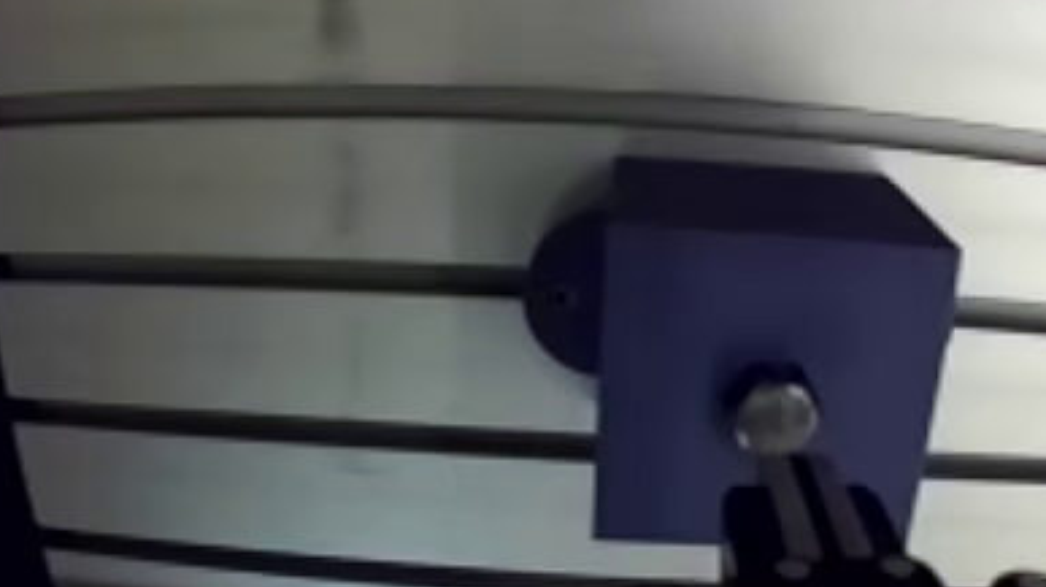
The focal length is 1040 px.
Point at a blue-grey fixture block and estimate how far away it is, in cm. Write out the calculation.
Location: (774, 263)
Opposite edges: (601, 348), (939, 365)
Size in pixels = sqrt((939 - 601)**2 + (365 - 348)**2) = 338 px
True size ~ 7.3 cm
Distance = focal length * true size / size in pixels = 1040 * 7.3 / 338 = 22.5 cm
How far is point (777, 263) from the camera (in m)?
0.210
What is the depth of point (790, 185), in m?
0.249
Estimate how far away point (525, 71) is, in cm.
26.2
